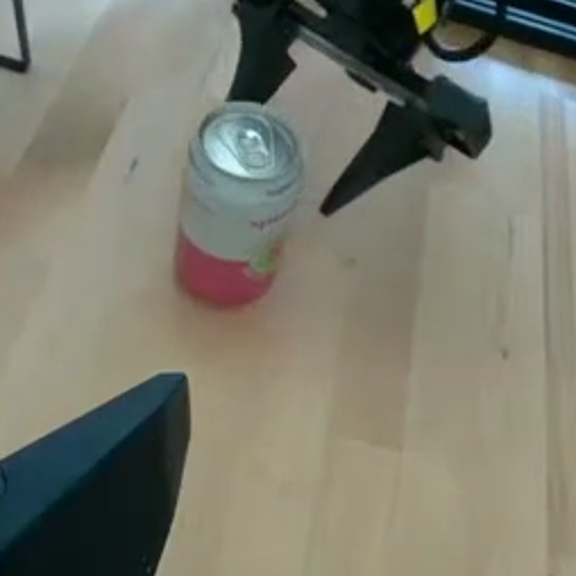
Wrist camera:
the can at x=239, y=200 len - 0.124 m
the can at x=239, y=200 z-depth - 0.386 m
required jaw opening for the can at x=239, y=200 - 0.062 m
